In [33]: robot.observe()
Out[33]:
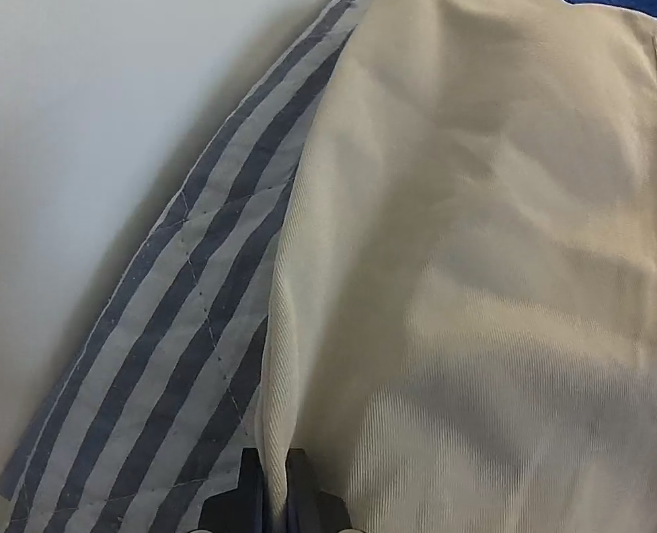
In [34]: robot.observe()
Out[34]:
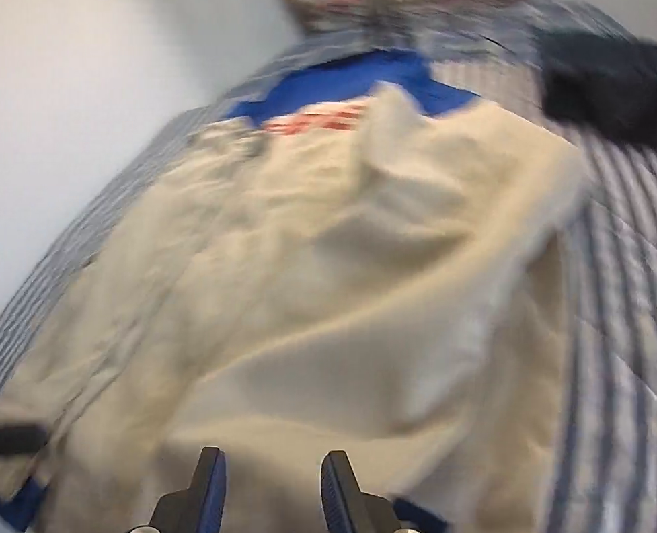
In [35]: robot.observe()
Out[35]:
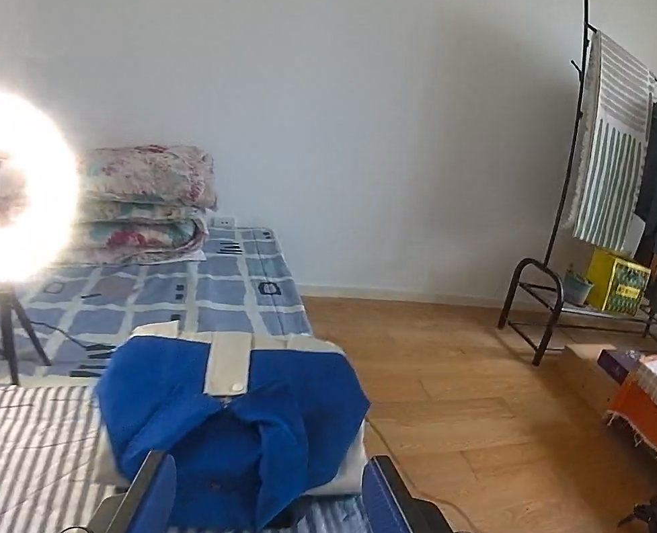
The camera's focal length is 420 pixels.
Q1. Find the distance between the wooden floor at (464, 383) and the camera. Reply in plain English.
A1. 1.394 m.

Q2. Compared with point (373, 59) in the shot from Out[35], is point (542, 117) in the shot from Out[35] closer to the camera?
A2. No.

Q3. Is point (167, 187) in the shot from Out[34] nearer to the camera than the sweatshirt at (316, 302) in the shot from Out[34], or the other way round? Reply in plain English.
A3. The nearer one is the sweatshirt at (316, 302) in the shot from Out[34].

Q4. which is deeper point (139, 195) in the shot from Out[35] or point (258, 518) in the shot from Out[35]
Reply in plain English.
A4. Point (139, 195) in the shot from Out[35] lies farther out.

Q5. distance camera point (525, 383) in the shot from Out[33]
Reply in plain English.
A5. About 0.109 m from the camera.

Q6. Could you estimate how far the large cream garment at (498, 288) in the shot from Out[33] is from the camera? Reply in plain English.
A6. It's roughly 0.127 m from the lens.

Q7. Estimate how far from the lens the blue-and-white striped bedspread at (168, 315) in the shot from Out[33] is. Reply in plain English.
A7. 0.150 m or so.

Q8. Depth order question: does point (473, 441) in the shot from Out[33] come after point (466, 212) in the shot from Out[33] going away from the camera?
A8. No.

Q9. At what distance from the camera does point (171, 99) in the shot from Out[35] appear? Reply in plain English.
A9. It's roughly 1.446 m from the lens.

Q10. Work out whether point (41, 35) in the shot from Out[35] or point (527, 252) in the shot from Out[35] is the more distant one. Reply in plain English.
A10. Point (527, 252) in the shot from Out[35] is further.

